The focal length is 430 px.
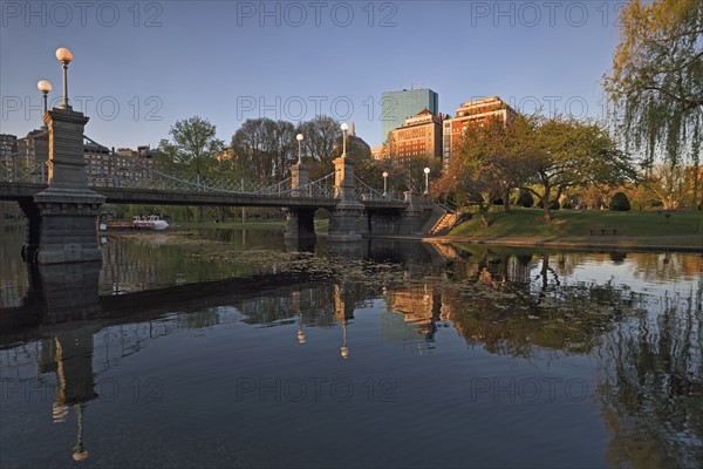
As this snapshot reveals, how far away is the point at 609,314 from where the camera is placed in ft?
37.2

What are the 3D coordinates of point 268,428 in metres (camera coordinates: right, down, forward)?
(-1.02, 2.39, 5.29)

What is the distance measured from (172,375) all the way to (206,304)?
619 cm

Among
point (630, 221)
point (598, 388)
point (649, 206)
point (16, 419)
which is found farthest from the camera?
point (649, 206)

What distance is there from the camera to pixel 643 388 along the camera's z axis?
21.0 feet

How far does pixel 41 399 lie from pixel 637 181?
48.9m

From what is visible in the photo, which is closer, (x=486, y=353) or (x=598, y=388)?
(x=598, y=388)

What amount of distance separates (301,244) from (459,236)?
55.9ft

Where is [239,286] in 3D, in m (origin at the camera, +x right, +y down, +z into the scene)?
(-4.26, 1.99, 16.36)

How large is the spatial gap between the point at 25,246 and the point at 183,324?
74.6 ft

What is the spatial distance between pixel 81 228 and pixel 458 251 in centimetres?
2448

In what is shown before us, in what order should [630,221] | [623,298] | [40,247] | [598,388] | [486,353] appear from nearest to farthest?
[598,388] < [486,353] < [623,298] < [40,247] < [630,221]

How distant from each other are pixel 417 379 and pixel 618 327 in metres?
5.98

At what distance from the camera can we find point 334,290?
15508 mm

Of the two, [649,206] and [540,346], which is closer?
[540,346]

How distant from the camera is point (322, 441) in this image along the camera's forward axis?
4973mm

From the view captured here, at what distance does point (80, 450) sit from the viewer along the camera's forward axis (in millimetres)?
4730

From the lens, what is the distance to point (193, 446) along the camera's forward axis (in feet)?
15.9

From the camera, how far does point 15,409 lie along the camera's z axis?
227 inches

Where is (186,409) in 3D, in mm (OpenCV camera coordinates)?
(-2232, 2375, 5820)

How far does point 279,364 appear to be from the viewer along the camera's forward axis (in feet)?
25.2

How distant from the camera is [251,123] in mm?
77812

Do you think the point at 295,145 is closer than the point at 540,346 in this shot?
No
